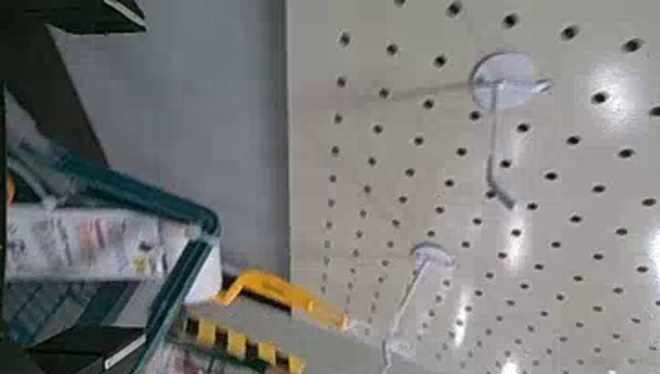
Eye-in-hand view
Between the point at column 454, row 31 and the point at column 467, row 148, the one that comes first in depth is the point at column 454, row 31.
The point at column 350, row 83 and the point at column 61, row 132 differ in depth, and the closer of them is the point at column 350, row 83.
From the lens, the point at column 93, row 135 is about 459 millimeters away.
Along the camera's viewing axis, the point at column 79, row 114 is 434 millimeters out.
